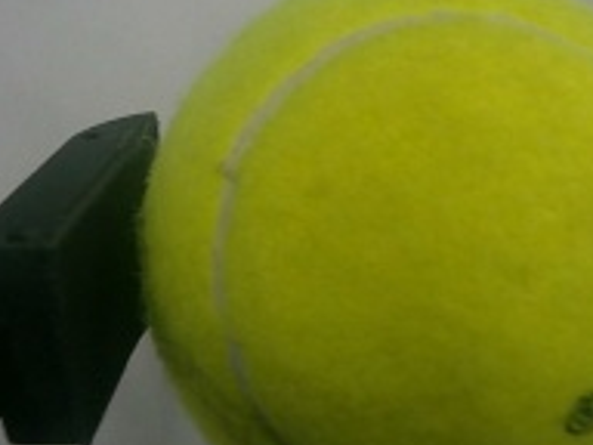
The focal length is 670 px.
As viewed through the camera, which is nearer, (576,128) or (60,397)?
(576,128)

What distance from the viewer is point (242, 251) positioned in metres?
0.056

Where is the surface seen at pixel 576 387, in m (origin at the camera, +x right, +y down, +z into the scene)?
(0.021, 0.013, 0.051)

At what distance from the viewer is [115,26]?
0.132 m

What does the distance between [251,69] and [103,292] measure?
3.5 cm

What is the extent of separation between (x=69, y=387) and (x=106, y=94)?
7.0 cm

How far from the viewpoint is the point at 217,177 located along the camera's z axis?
5.7cm

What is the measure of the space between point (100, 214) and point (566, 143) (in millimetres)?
52

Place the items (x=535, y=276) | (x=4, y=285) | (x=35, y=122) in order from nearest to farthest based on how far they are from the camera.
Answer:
(x=535, y=276), (x=4, y=285), (x=35, y=122)

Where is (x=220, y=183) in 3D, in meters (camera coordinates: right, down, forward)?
(-0.006, -0.003, 0.057)

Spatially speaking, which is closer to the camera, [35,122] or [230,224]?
[230,224]

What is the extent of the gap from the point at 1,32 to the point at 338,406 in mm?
115

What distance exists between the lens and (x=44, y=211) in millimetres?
75

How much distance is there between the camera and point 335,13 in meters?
0.059

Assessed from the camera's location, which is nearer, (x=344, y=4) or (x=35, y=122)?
(x=344, y=4)

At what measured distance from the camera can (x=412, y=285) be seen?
51mm

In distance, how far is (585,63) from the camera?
0.054m

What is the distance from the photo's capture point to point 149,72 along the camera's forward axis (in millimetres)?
129

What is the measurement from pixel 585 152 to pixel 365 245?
1.9cm

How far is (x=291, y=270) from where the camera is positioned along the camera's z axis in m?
0.054

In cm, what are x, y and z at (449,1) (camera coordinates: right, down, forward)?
(1.3, -1.9, 5.6)

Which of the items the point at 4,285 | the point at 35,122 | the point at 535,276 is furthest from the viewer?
the point at 35,122
